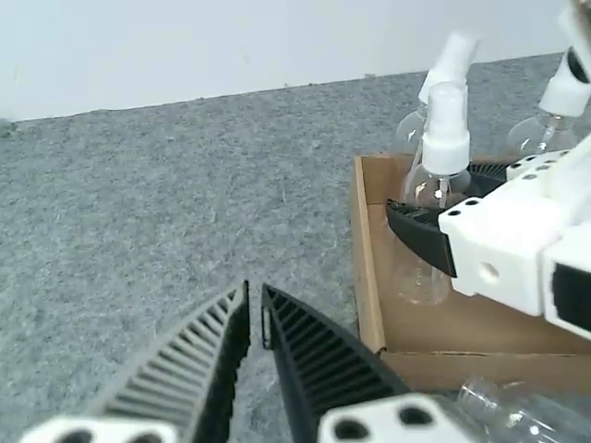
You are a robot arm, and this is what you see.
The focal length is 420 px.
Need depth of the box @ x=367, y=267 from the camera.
Roughly 26.0cm.
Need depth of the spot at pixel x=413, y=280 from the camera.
Roughly 28.6cm.
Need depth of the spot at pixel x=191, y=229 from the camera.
Roughly 34.8cm.
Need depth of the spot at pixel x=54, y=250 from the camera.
Roughly 33.4cm.
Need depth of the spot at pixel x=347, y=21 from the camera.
Roughly 47.7cm.
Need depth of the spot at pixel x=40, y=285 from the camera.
Roughly 31.1cm.
